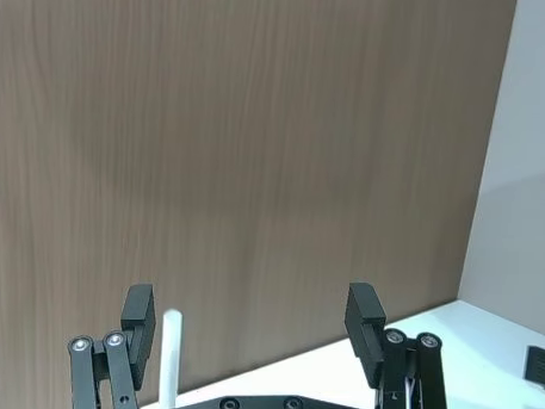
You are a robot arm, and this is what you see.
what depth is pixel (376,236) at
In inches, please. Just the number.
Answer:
24.8
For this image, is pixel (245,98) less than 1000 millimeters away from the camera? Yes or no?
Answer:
yes
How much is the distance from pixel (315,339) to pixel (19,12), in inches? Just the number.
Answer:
19.1
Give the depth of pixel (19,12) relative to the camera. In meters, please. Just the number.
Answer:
0.303
